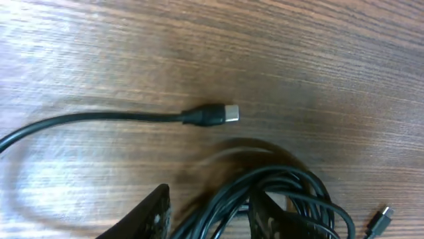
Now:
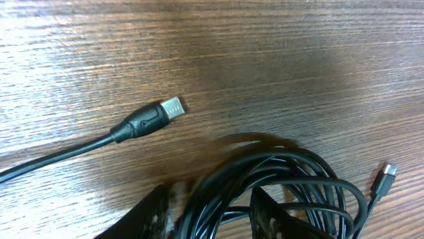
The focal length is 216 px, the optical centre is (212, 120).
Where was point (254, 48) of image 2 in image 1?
[302, 77]
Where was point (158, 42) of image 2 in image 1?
[235, 55]
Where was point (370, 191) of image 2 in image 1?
[366, 228]
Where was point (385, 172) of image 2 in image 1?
[383, 213]
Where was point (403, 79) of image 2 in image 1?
[411, 134]
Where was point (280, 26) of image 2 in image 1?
[325, 66]
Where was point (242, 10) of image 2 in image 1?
[300, 47]
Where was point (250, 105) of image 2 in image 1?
[287, 122]
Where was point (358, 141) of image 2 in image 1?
[365, 177]
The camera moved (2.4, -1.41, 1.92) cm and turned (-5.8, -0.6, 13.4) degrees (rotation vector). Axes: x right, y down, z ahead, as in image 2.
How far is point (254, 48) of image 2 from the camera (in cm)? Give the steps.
Same point in image 1: (302, 77)
Lens distortion: small
Without the rotation = (302, 77) rotated by (5.8, 0.6, -13.4) degrees = (292, 33)
Shift in x = 292 - 254 = 38 px
Pixels from centre = 292 - 212 = 80 px
Depth = (focal length × move right - pixels from centre × move ahead) / shift = (216 × 2.4 - 80 × 1.92) / 38 = (518.4 - 153.6) / 38 = 364.8 / 38 = 9.6 cm
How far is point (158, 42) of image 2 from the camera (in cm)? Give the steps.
Same point in image 1: (235, 55)
Lens distortion: small
Without the rotation = (235, 55) rotated by (5.8, 0.6, -13.4) degrees = (219, 26)
Shift in x = 219 - 158 = 61 px
Pixels from centre = 219 - 212 = 7 px
Depth = (focal length × move right - pixels from centre × move ahead) / shift = (216 × 2.4 - 7 × 1.92) / 61 = (518.4 - 13.44) / 61 = 504.96 / 61 = 8.3 cm
